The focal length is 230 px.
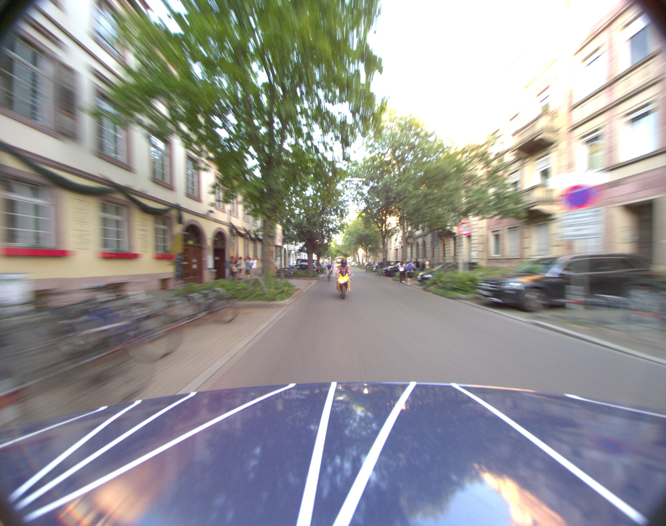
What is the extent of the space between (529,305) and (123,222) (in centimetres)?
1457

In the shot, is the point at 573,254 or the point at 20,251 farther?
the point at 573,254

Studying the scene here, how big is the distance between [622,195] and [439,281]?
7.51m

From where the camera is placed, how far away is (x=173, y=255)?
1192 centimetres

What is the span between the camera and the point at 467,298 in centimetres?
910

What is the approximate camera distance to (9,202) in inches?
242

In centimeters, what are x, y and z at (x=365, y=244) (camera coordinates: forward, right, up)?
(3829, 517, 349)

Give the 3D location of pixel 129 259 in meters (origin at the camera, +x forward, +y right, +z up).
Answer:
(9.21, -8.08, 0.25)

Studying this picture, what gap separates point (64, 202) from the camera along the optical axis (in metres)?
7.26

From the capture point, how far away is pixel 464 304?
29.4 feet

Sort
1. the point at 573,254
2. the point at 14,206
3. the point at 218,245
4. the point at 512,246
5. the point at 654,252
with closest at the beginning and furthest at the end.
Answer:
the point at 14,206, the point at 654,252, the point at 573,254, the point at 512,246, the point at 218,245

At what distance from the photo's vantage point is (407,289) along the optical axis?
1438 cm

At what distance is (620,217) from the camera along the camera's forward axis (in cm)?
943

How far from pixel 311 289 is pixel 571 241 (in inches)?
469

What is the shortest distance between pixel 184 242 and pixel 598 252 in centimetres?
2180

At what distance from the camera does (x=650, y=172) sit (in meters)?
8.43

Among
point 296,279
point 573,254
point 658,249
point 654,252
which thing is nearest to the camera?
point 658,249

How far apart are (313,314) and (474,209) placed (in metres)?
7.80

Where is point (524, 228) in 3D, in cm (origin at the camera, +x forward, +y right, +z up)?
(1413, 1149, 222)

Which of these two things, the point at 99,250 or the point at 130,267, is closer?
the point at 99,250

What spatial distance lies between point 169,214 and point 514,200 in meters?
15.5

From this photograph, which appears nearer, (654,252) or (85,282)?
(85,282)

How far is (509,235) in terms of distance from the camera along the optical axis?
15.5 m
